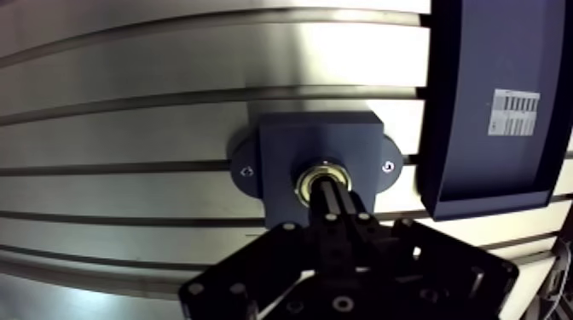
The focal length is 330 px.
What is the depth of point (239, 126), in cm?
21.5
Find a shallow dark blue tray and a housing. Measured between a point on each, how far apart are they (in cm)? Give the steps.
Shallow dark blue tray: at (503, 51), depth: about 17.9 cm
Housing: at (290, 140), depth: about 19.3 cm
Gap across the image: about 16.6 cm
Depth gap = 19.3 - 17.9 = 1.4 cm
Straight-line distance = sqrt(gap across the image^2 + depth gap^2) = sqrt(16.6^2 + 1.4^2) = 16.7 cm
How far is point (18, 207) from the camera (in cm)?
25.2
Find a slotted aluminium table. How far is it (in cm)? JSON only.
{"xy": [129, 111], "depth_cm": 21.0}
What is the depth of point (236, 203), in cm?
24.2
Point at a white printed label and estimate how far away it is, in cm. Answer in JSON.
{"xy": [513, 113], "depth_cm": 19.9}
